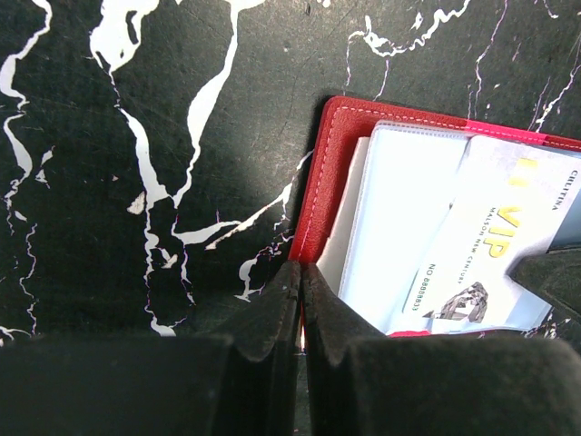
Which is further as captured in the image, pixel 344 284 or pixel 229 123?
pixel 344 284

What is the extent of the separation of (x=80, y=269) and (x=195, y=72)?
7.2cm

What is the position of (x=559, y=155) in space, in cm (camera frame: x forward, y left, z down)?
(15.7, -11.1, -2.6)

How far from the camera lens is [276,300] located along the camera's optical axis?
102mm

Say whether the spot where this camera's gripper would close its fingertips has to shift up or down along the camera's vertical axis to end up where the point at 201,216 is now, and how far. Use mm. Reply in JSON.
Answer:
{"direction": "up", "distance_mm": 20}

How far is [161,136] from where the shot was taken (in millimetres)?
117

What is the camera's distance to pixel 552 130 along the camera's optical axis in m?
0.160

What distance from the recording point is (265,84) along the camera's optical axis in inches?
4.69

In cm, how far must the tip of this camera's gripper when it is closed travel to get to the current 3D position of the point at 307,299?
3.5

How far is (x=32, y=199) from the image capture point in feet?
0.377

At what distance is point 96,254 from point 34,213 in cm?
2.1

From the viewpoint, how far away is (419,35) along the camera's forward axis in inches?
4.96

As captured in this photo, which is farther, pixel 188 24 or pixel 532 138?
pixel 532 138

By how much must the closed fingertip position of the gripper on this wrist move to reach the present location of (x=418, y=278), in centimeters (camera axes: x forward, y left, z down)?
(1.4, -5.0, 0.6)

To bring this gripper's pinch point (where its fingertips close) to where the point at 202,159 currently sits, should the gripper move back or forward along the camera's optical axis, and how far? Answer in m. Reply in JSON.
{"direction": "back", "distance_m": 0.025}

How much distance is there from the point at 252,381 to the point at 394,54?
115 mm

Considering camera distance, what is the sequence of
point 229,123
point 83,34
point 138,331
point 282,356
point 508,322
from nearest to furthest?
point 282,356, point 83,34, point 229,123, point 138,331, point 508,322

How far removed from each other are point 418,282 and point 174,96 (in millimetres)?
119

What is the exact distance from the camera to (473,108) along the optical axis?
0.144 m

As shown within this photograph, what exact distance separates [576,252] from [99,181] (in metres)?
0.182

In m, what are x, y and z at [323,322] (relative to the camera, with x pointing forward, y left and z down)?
(0.086, -0.007, 0.023)

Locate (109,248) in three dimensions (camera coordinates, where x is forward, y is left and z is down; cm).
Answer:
(12.8, 5.8, 1.0)

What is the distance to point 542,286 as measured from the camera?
0.165 m

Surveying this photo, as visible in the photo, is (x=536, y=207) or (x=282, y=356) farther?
(x=536, y=207)

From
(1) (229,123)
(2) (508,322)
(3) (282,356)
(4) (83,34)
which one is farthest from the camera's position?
(2) (508,322)

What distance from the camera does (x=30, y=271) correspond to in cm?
12.4

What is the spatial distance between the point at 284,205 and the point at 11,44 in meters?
0.087
